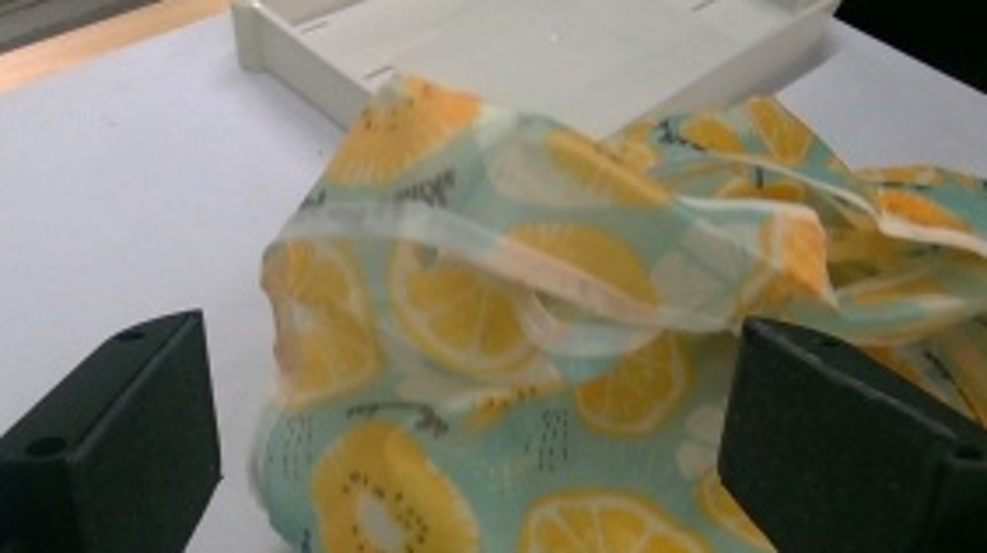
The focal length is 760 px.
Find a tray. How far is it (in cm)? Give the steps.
Location: (596, 43)
Edges: (239, 49), (810, 49)
Apparent size = 810 - 239 = 571 px
Actual size ~ 32.7 cm
Depth = focal length * actual size / apparent size = 760 * 32.7 / 571 = 43.5 cm
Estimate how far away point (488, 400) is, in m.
0.18
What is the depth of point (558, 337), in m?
0.17
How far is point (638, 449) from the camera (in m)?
0.18
